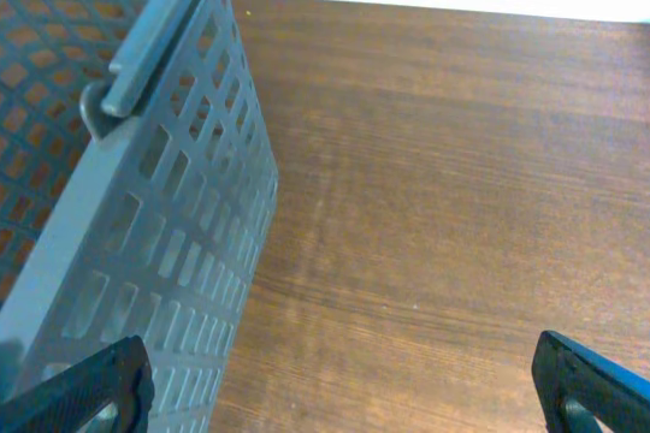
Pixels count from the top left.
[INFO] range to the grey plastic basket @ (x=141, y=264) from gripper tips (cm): 13.3
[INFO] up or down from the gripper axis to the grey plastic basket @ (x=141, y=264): down
